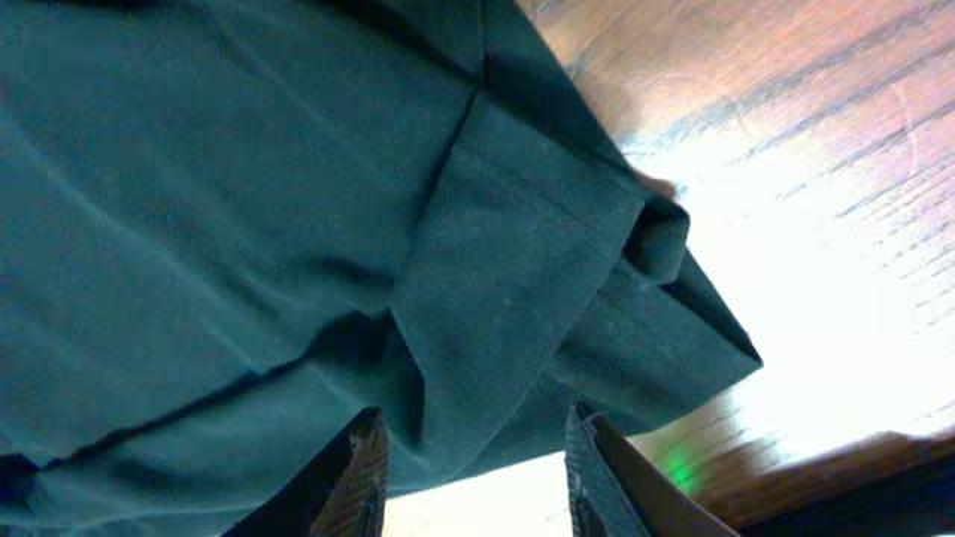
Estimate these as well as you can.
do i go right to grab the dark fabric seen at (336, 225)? Nope
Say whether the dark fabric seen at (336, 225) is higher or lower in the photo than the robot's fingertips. Higher
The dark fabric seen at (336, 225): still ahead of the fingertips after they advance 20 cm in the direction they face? Nope
